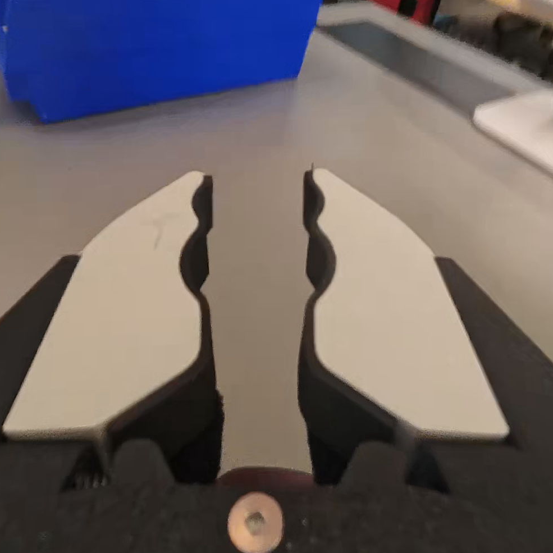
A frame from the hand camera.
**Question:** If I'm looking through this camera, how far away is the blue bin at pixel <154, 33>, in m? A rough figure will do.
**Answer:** Somewhere near 0.33 m.

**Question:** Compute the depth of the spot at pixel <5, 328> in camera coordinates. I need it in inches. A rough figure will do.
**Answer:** The spot at pixel <5, 328> sits about 3 in away.

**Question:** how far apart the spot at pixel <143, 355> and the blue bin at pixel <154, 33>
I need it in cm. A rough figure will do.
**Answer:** Around 34 cm, point to point.

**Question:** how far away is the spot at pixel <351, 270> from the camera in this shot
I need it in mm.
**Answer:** 91 mm from the camera.

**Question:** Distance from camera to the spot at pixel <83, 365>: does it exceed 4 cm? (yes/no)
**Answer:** Yes

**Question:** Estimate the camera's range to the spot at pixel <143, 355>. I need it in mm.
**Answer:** The spot at pixel <143, 355> sits about 74 mm away.

